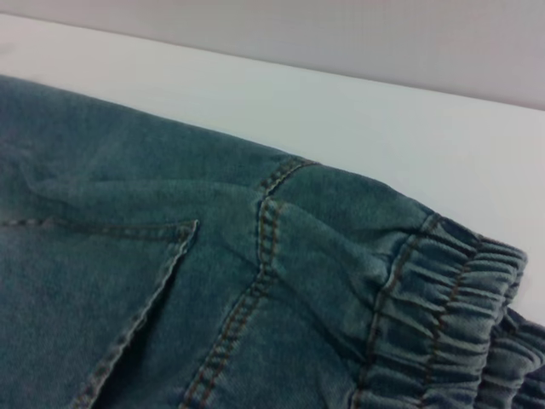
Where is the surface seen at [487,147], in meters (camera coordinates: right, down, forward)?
(0.122, -0.034, 0.302)

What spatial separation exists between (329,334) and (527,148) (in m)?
0.165

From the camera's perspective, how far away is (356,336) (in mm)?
223

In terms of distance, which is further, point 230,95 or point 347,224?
point 230,95

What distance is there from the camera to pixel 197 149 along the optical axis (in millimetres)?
305

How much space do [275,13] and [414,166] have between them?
0.136m

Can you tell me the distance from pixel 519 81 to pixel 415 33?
0.068 metres

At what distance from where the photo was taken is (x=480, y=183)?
287 mm

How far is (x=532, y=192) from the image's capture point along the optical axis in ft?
0.917

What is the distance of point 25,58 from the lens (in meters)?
0.415

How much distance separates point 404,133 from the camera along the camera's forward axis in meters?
0.317

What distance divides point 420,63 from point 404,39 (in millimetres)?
20

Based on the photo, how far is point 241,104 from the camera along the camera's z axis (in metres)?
0.352

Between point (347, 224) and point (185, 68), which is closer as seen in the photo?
point (347, 224)

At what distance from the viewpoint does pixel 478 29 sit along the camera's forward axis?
29.1 centimetres

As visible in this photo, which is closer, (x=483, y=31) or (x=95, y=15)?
(x=483, y=31)

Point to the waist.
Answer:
(443, 316)

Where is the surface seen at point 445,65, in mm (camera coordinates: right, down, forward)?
(103, -86, 318)
